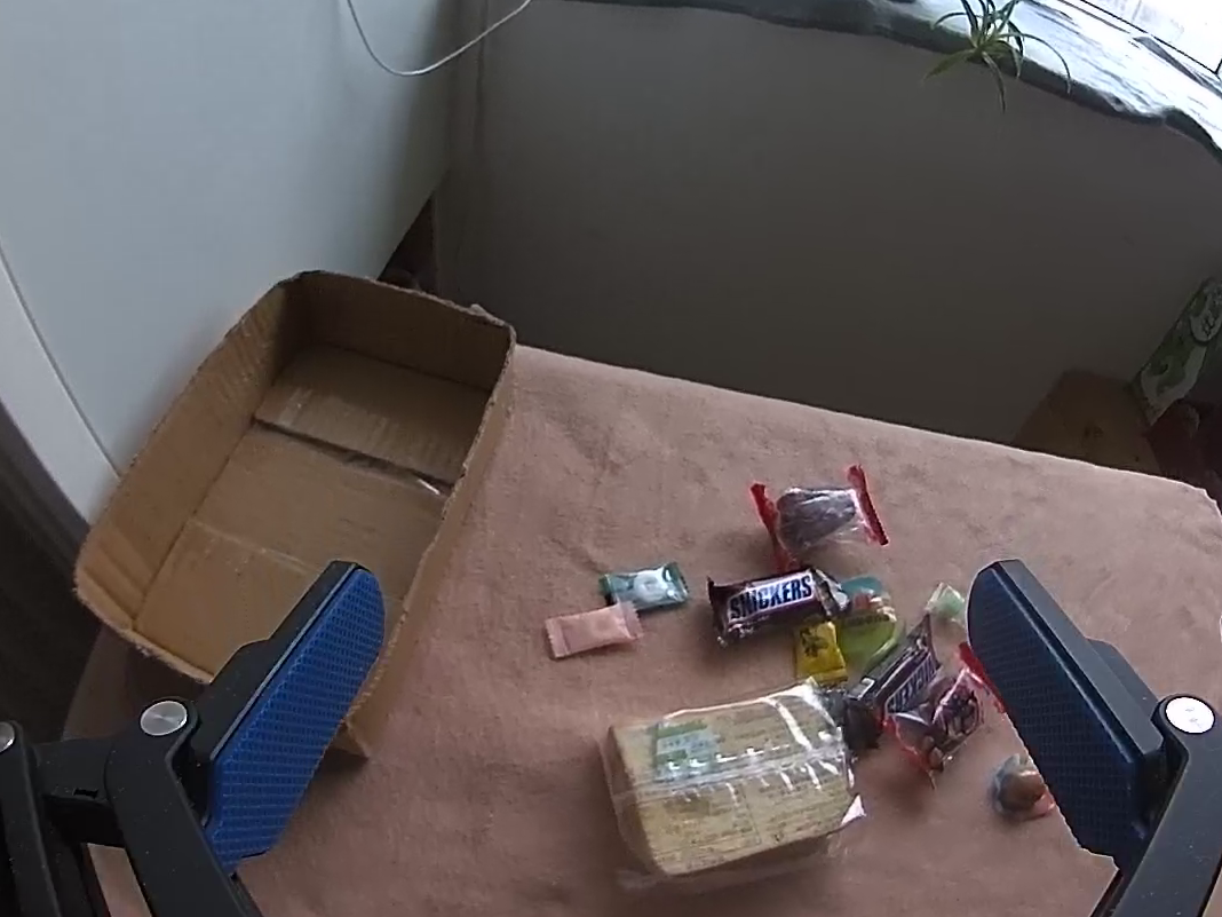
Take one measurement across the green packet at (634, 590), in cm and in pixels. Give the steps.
Actual span ≈ 4.7 cm
Edge pixels: (603, 596), (686, 582)
Span in pixels = √((686 − 603)² + (596 − 582)²) = 84 px
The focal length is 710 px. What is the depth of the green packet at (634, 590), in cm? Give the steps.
Distance = focal length × actual span / span in pixels = 710 × 4.7 / 84 = 39.7 cm
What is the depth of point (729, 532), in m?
0.413
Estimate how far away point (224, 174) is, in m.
0.366
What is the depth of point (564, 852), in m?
0.265
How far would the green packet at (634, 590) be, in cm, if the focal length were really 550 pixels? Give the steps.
Distance = focal length × actual span / span in pixels = 550 × 4.7 / 84 = 30.8 cm
